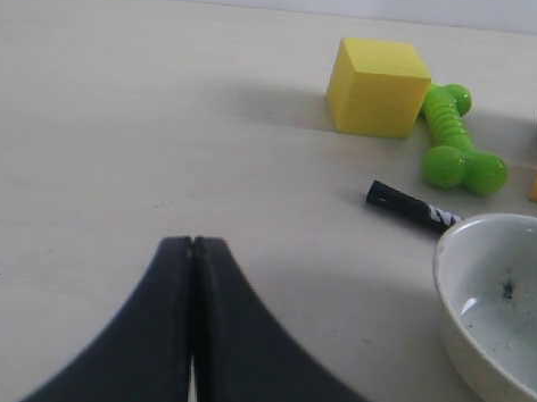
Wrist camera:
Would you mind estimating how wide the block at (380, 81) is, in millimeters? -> About 80 mm.
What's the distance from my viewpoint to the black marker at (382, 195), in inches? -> About 15.1 in.
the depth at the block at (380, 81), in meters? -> About 0.435 m.
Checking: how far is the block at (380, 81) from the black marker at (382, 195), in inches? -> About 3.9 in.
